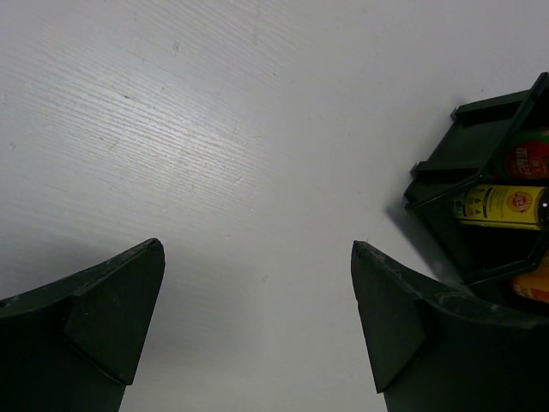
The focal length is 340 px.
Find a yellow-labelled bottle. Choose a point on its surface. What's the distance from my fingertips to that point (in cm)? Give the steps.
Where the fingertips would meet: at (255, 247), depth ≈ 14.9 cm
Yellow-labelled bottle: at (489, 205), depth ≈ 30.5 cm
Forward = object depth - fingertip depth = 30.5 - 14.9 = 15.6 cm
Right of the fingertips ≈ 20.8 cm
Down from the fingertips ≈ -2.0 cm
Straight-line distance = √(forward² + right² + down²) = √(15.6² + 20.8² + (-2.0)²) = 26.1 cm
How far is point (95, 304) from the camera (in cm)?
9.2
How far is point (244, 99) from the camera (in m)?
0.265
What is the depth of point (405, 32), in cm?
33.6
